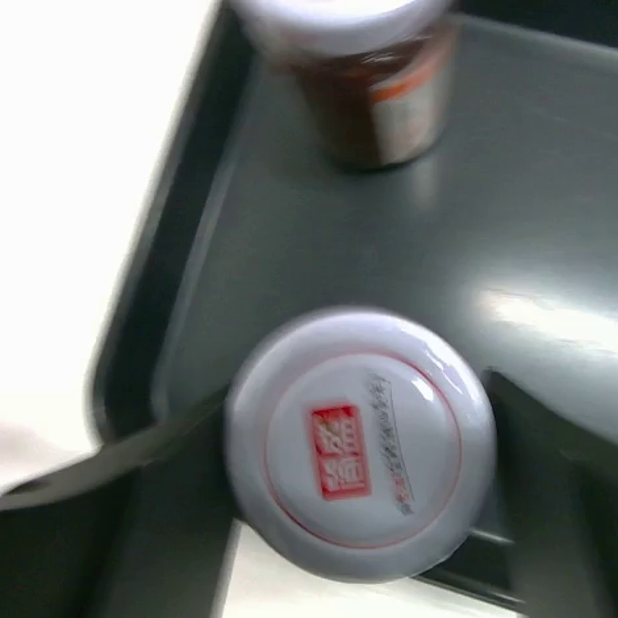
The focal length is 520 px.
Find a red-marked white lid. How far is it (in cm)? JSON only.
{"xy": [360, 439], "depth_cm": 11.0}
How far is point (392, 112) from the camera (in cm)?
17.2
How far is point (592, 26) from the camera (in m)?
0.21
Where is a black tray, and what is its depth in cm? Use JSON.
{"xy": [614, 171], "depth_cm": 21.5}
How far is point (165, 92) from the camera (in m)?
0.23
